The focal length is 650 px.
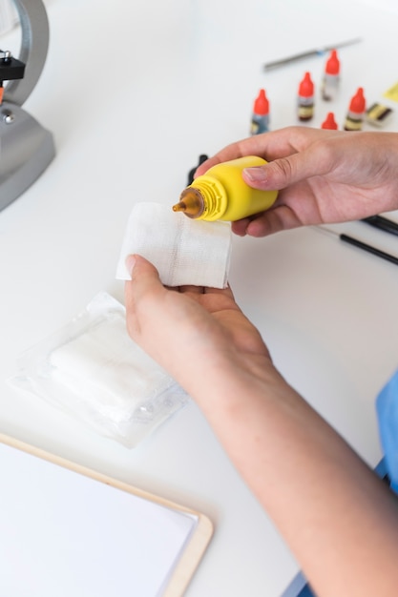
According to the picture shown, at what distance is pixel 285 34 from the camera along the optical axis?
1.18 m

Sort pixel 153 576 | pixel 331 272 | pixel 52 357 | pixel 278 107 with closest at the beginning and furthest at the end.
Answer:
1. pixel 153 576
2. pixel 52 357
3. pixel 331 272
4. pixel 278 107

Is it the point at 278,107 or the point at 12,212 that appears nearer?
the point at 12,212

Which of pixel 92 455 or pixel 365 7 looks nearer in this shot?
pixel 92 455

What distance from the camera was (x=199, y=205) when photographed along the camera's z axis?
68 centimetres

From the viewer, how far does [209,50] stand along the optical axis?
1.13 m

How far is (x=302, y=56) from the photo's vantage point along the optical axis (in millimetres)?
1116

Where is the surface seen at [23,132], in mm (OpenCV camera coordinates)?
(-244, -231, 898)

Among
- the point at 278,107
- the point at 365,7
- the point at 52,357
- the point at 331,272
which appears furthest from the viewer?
the point at 365,7

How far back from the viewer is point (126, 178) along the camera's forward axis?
908 millimetres

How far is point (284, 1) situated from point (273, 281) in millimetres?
734

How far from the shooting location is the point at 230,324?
2.05 ft

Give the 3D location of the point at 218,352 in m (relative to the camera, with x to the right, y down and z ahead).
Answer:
(0.02, 0.05, 0.55)

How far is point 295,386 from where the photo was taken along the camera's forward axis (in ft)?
2.22

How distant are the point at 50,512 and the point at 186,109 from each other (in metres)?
0.67

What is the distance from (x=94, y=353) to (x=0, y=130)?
0.39 metres

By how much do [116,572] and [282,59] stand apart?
89 cm

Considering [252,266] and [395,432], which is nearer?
[395,432]

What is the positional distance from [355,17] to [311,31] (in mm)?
104

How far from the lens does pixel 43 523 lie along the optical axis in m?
0.57

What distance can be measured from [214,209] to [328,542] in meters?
0.36

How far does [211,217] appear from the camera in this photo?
0.70m

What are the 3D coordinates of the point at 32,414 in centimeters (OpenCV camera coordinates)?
(-17, 12, 65)
